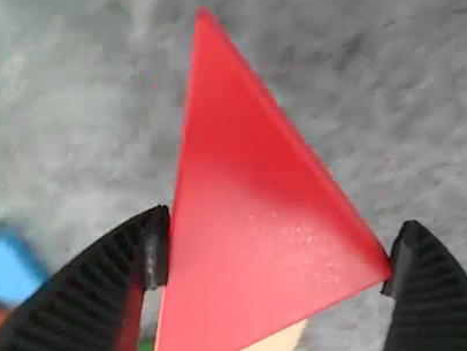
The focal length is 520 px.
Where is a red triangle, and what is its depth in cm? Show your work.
Pixel: (270, 242)
Edges: (174, 199), (365, 223)
Size in pixels = √((365 − 174)² + (223 − 199)²) = 193 px
Physical size ≈ 4.1 cm
Distance from the camera = focal length × physical size / size in pixels = 520 × 4.1 / 193 = 11.0 cm
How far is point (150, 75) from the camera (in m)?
0.144
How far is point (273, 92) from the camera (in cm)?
14.5
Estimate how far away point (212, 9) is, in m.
0.135
